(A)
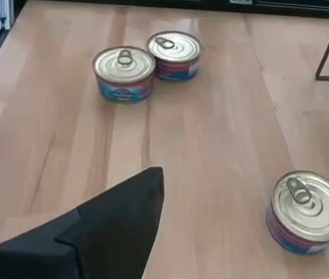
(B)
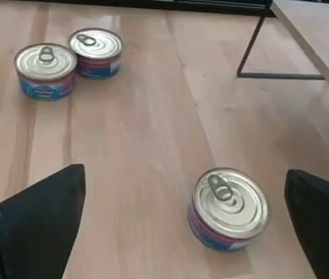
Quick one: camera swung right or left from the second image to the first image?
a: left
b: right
a
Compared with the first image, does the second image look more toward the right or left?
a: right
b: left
a
